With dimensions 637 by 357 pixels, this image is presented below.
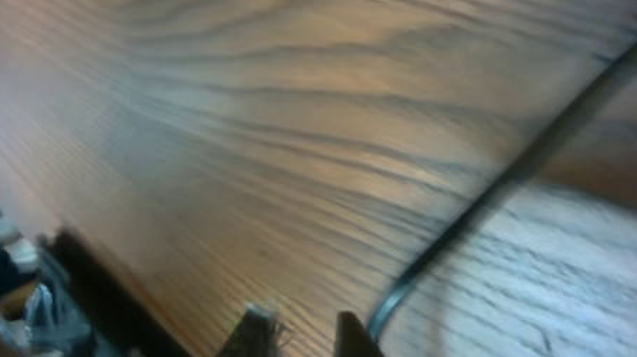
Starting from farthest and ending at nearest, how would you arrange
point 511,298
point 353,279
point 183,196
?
point 183,196
point 353,279
point 511,298

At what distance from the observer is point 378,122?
0.139 m

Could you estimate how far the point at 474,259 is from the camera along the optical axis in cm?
13.2

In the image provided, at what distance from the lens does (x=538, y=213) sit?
117 millimetres

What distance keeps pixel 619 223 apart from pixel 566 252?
14mm

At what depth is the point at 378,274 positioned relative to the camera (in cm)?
15.6

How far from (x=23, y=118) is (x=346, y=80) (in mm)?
281

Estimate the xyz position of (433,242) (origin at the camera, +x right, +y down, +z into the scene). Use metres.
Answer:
(0.034, 0.019, 0.139)

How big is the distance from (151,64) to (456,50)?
0.465 feet

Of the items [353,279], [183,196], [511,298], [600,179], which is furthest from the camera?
[183,196]

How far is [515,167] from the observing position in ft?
0.386

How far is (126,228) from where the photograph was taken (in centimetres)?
26.4

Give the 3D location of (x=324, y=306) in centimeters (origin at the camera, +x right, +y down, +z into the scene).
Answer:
(0.2, 4.9, 17.7)

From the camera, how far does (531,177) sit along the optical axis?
116 mm

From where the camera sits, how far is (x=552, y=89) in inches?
4.22

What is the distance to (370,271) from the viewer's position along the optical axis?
157mm

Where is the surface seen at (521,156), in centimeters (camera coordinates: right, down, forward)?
(5.1, -0.6, 11.6)

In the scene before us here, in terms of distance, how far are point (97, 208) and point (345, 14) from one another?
0.217m

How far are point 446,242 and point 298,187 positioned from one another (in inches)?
2.24

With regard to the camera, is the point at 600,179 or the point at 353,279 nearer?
the point at 600,179

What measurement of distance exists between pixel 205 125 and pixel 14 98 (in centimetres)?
21.6

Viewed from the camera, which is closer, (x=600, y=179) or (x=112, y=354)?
(x=600, y=179)

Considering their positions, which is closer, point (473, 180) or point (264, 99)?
point (473, 180)
